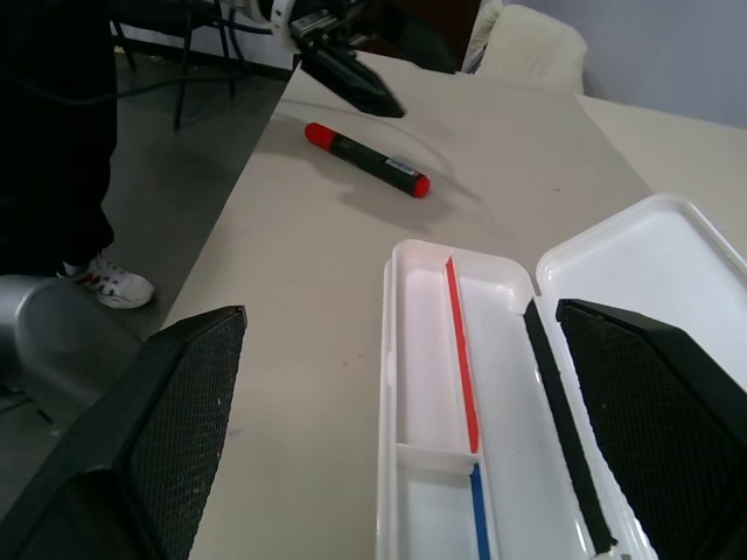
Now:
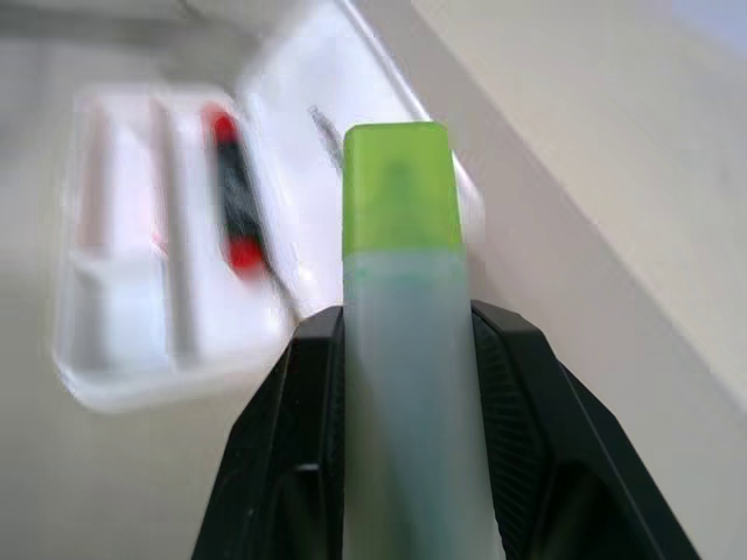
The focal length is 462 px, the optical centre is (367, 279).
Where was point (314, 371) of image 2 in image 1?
on the gripper
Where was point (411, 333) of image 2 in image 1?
out of view
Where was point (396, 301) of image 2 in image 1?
out of view
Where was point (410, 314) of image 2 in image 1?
out of view
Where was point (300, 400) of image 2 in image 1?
on the gripper
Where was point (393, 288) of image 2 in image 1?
out of view
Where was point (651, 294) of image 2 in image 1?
out of view
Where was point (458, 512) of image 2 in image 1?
out of view
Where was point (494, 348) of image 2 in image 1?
on the gripper
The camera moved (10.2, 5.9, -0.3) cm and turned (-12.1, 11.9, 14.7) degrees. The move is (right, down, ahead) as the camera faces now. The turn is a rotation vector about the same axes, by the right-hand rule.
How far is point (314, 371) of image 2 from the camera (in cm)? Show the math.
In image 1: it moves with the camera, so can't triangulate
Depth by eye ≈ 6.9 cm
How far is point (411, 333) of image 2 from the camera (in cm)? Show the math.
In image 1: out of view, so can't triangulate
Depth by eye ≈ 8.4 cm
